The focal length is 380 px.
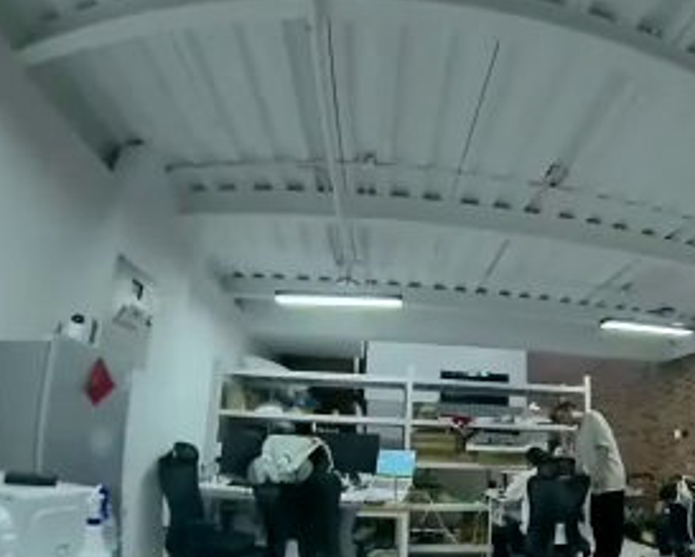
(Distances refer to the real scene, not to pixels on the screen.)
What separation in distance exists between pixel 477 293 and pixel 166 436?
3.23 m

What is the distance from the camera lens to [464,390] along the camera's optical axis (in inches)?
145.69

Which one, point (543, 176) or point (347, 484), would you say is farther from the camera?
point (347, 484)

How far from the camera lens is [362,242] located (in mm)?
3403

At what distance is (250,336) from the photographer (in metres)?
4.86

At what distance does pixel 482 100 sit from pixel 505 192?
78.0cm

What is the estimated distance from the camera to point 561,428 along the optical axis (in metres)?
3.17

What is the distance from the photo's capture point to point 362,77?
190.8 centimetres

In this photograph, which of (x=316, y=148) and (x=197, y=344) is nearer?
(x=316, y=148)

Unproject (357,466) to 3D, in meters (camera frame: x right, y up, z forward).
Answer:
(0.045, -1.539, 2.917)

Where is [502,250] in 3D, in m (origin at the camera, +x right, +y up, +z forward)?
(1.306, 0.283, 3.174)

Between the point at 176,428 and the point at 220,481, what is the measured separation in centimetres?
62.3

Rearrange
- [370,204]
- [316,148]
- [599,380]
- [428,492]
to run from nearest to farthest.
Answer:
[316,148] → [370,204] → [428,492] → [599,380]

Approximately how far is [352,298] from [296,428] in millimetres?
1429

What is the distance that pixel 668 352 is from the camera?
3.87 meters

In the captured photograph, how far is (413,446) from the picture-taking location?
10.880 ft

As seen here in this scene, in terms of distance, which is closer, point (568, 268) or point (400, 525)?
point (400, 525)

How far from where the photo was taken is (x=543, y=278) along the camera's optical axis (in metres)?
3.49

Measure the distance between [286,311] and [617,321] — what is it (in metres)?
3.58

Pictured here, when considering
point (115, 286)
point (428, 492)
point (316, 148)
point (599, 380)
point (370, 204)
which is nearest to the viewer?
point (115, 286)

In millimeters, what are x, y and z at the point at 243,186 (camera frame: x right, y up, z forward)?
(-743, 664, 2856)

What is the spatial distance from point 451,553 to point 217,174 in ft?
12.95

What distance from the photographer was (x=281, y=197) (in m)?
2.82
